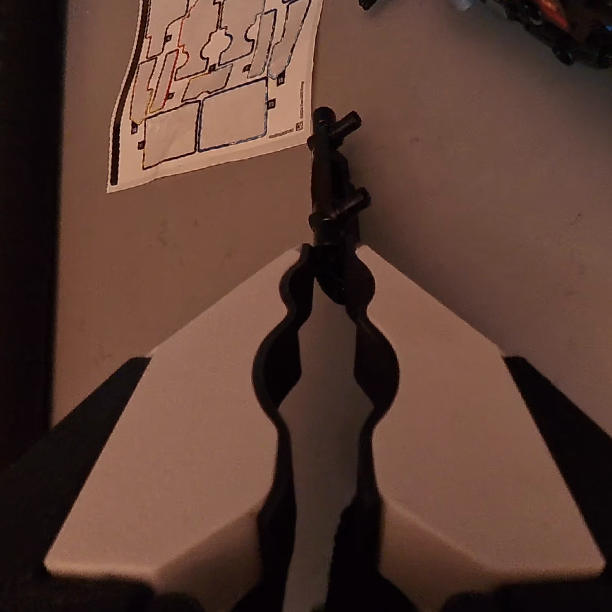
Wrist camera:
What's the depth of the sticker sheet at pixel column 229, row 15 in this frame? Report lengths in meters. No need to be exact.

0.24 meters, roughly.

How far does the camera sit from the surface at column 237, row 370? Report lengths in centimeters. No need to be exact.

It's 9 centimeters away.

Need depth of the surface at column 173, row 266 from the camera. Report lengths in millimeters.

Roughly 220 millimeters from the viewpoint.

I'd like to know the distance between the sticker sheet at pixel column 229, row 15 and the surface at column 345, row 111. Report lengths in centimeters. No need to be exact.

~9 centimeters

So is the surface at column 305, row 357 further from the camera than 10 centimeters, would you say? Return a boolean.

True

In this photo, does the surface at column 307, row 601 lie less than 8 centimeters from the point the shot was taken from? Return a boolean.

False

